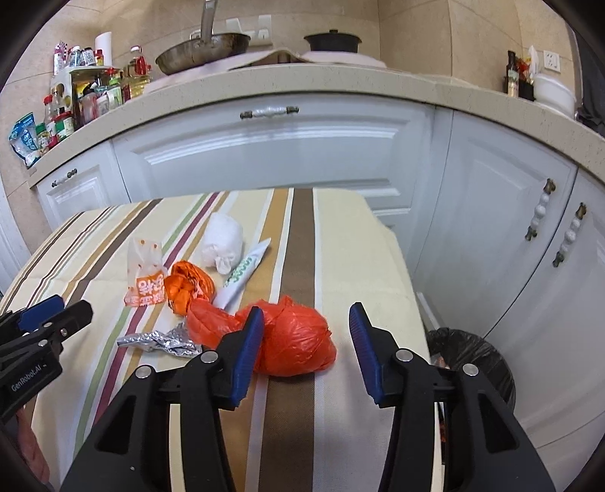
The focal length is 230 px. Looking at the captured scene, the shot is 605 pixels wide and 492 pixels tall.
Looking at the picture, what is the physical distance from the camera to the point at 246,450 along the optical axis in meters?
0.097

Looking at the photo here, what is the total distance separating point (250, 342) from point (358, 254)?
16.6 centimetres

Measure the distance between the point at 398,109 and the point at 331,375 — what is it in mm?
563

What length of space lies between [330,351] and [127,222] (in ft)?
1.322

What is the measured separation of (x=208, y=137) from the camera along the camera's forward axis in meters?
0.428

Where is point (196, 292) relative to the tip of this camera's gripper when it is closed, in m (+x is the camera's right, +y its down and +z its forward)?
(-0.083, -0.008, 0.029)

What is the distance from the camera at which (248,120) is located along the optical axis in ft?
1.378

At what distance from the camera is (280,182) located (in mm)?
529

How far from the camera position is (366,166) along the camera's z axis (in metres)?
0.539

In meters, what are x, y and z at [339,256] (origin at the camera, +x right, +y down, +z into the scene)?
(0.034, 0.001, 0.233)

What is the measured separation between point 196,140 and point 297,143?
0.226 metres

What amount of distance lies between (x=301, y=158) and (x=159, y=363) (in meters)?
0.481

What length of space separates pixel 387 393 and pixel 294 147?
1.661ft

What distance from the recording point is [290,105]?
41.1 cm

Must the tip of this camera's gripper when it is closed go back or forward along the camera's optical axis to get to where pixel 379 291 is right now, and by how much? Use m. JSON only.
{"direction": "forward", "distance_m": 0.065}

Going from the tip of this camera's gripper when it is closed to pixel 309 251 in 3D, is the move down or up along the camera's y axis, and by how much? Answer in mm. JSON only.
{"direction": "up", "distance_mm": 40}

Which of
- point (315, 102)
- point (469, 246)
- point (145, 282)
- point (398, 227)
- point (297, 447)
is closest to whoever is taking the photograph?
point (297, 447)

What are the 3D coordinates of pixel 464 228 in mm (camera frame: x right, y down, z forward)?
(386, -63, 468)

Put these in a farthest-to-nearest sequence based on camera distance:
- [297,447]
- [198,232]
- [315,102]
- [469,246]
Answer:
[469,246], [315,102], [198,232], [297,447]

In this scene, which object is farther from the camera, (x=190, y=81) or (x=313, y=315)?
(x=190, y=81)

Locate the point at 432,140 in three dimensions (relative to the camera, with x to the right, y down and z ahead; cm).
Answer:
(34.2, -30.6, 50.4)

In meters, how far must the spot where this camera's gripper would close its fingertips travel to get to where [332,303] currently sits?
0.061

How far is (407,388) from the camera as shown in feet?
0.199

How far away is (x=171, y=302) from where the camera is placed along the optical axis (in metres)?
0.159

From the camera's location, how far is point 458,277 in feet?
1.685

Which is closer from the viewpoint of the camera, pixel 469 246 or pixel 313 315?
pixel 313 315

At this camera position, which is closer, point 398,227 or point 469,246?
point 469,246
